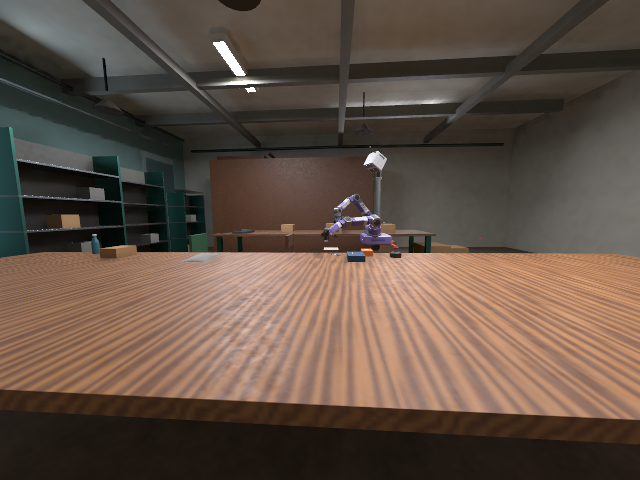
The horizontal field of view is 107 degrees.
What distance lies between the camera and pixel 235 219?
7715 mm

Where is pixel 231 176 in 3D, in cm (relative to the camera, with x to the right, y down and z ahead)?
(-283.5, -203.4, 757.3)

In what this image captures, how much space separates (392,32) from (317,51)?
4.240ft

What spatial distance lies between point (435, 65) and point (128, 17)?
4852mm

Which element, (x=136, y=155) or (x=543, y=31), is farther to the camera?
(x=136, y=155)

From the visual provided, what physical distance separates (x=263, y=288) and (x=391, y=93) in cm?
626.6

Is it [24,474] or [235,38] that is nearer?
[24,474]

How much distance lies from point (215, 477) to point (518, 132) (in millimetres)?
11032

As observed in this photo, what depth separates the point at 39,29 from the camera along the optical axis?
3.705 m

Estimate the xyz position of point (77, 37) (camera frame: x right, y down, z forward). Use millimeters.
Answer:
(-3976, -3320, 3877)

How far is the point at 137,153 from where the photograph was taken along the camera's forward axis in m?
6.983

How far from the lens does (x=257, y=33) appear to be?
382.3 centimetres

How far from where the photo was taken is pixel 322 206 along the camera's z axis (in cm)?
747.6

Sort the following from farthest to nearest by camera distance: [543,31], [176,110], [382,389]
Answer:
[176,110] → [543,31] → [382,389]

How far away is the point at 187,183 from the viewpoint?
9178 millimetres

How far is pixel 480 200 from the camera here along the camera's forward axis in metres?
8.504

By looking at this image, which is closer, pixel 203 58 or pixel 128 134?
pixel 203 58

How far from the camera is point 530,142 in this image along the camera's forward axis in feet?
24.593

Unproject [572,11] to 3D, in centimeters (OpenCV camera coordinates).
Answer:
(328.0, -296.8, 307.1)

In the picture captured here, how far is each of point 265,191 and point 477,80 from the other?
6.047 meters

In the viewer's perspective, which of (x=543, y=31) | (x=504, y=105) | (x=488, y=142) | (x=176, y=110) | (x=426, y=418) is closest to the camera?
(x=426, y=418)

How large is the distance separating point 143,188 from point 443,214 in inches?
357.91

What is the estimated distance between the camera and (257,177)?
752.0 centimetres
